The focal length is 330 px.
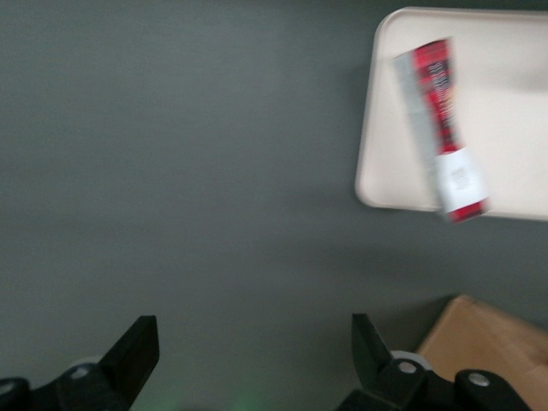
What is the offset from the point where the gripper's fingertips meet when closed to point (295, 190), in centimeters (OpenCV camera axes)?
(4.2, -8.2, 34.5)

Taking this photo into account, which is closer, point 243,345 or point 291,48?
point 291,48

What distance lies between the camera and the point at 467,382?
93 mm

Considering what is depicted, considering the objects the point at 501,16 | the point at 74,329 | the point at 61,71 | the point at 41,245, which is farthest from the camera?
the point at 74,329

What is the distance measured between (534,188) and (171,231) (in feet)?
1.820

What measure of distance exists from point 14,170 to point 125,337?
0.552 metres

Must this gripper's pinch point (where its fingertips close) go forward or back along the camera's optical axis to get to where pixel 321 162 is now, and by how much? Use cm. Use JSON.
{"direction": "forward", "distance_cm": 33.0}

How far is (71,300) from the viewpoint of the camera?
591mm

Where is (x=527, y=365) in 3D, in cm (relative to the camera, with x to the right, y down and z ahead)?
(27.9, 17.3, 36.8)

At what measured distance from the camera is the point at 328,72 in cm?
45.8

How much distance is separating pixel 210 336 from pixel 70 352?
0.277 metres

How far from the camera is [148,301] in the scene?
58.1 centimetres

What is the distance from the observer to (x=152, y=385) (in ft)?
2.082

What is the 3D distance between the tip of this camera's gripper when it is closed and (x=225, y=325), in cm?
45.5

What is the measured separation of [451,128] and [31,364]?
0.822m

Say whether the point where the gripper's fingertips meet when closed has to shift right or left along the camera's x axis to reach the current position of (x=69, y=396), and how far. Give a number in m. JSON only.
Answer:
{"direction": "left", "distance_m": 0.045}

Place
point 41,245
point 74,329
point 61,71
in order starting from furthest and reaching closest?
point 74,329 → point 41,245 → point 61,71

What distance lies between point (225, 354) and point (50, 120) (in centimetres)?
48.2

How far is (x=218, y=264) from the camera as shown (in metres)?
0.551

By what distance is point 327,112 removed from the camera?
1.553 feet

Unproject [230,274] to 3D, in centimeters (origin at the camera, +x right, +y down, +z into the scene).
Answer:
(-7.6, 10.8, 55.5)

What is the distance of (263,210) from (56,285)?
39.7 centimetres

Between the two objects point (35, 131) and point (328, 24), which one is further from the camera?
point (35, 131)

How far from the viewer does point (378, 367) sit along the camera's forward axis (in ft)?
0.359

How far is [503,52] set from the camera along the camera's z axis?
43.4 cm

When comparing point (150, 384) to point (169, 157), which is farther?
point (150, 384)

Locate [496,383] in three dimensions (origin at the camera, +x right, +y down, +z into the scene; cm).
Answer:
(6.1, 4.8, 9.2)
